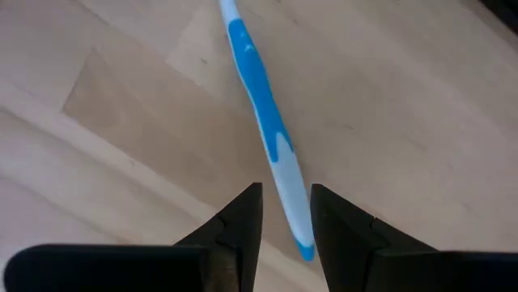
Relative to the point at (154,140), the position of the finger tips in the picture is lower.
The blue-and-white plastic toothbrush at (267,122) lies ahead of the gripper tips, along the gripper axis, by 0.6 inches.
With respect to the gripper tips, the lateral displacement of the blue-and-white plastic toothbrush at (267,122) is 0.3 inches left.
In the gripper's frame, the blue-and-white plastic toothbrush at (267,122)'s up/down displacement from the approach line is 1.1 inches up.
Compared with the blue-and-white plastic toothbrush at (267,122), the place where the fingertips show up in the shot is lower.
